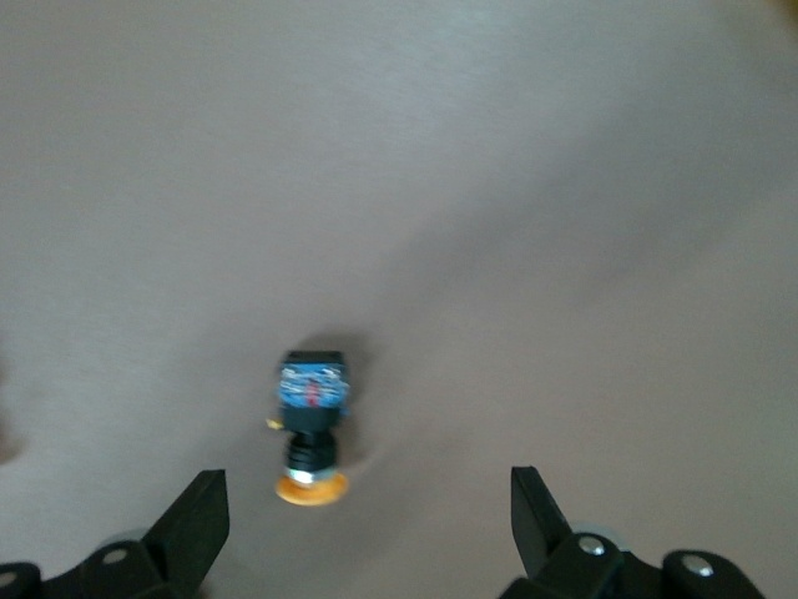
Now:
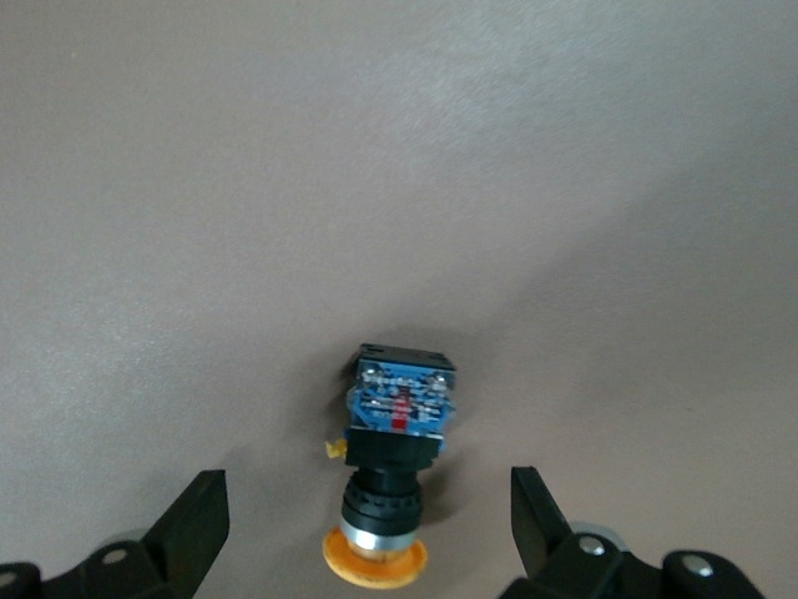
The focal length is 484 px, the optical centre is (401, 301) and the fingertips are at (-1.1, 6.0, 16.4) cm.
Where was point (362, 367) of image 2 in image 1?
[284, 369]
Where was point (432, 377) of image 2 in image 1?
[329, 369]
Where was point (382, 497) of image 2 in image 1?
[307, 448]
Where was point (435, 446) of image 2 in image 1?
[337, 412]
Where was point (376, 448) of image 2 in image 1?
[300, 418]
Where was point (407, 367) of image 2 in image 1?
[312, 365]
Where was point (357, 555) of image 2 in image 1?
[298, 487]
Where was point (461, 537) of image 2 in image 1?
[374, 469]
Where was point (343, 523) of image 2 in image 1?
[286, 469]
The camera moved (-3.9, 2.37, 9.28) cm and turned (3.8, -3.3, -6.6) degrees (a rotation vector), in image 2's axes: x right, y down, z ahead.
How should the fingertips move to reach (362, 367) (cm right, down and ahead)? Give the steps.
Match in image 1: (284, 369)
Lens distortion: small
Without the rotation = (284, 369) rotated by (-3.8, 3.3, 6.6) degrees = (303, 389)
Shift in x = 303 - 362 = -59 px
Pixels from centre = 303 - 401 = -98 px
Depth = (focal length * move right - pixels from centre * move ahead) / shift = (484 * (-3.9) - (-98) * 9.28) / (-59) = (-1887.6 - (-909.44)) / (-59) = -978.16 / (-59) = 16.6 cm
Right of the camera = (x - centre x) * depth / focal length = (362 - 401) * 16.6 / 484 = -1.3 cm
Down from the camera = (y - centre y) * depth / focal length = (367 - 301) * 16.6 / 484 = 2.3 cm
Offset = (right, down, depth) - fingertips = (-1.3, 2.3, 16.6) - (-1.1, 6.0, 16.4) = (-0.2, -3.7, 0.2) cm
Is that point where the fingertips would close? no
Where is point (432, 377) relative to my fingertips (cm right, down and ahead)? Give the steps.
Match in image 1: (329, 369)
Lens distortion: small
Without the rotation = (329, 369) rotated by (-3.8, 3.3, 6.6) degrees = (347, 394)
Shift in x = 347 - 432 = -85 px
Pixels from centre = 347 - 401 = -54 px
Depth = (focal length * move right - pixels from centre * move ahead) / shift = (484 * (-3.9) - (-54) * 9.28) / (-85) = (-1887.6 - (-501.12)) / (-85) = -1386.48 / (-85) = 16.3 cm
Right of the camera = (x - centre x) * depth / focal length = (432 - 401) * 16.3 / 484 = 1.0 cm
Down from the camera = (y - centre y) * depth / focal length = (377 - 301) * 16.3 / 484 = 2.6 cm
Offset = (right, down, depth) - fingertips = (1.0, 2.6, 16.3) - (-1.1, 6.0, 16.4) = (2.1, -3.4, -0.1) cm
Is that point where the fingertips would close? no
